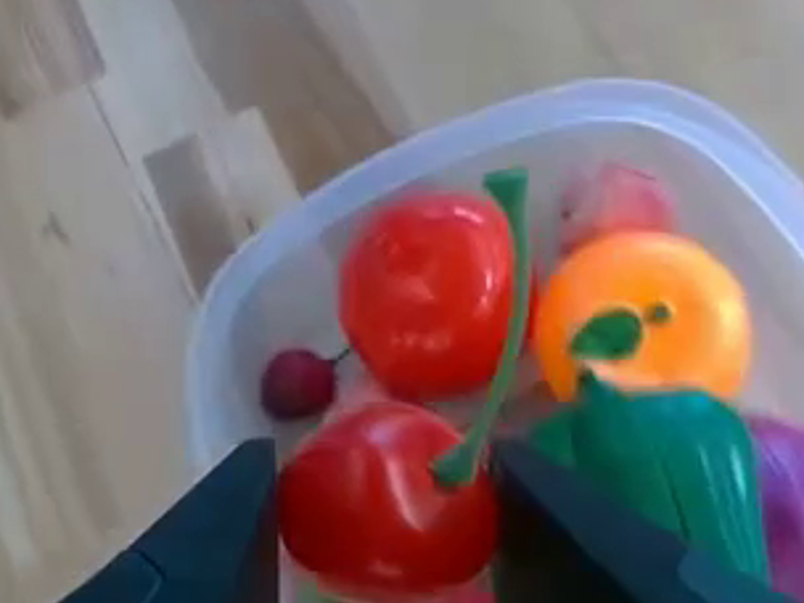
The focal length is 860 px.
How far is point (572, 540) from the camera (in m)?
0.08
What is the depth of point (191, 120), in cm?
29.8
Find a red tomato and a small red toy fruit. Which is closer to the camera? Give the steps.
Red tomato: at (429, 286), depth ≈ 22.2 cm
Small red toy fruit: at (361, 509), depth ≈ 9.6 cm
Compare the depths: 9.6 < 22.2
Closer to the camera: small red toy fruit
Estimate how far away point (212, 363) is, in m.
0.27
